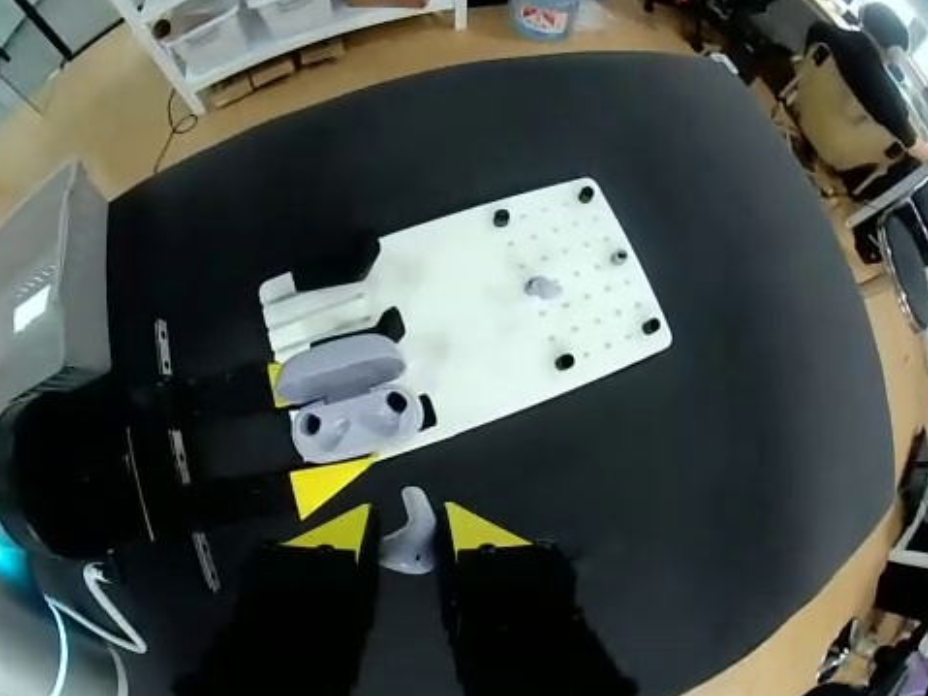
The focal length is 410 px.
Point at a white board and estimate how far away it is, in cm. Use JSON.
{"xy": [481, 346], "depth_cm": 29.0}
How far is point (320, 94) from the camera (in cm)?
126.0
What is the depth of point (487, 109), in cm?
33.3
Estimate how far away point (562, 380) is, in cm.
28.2
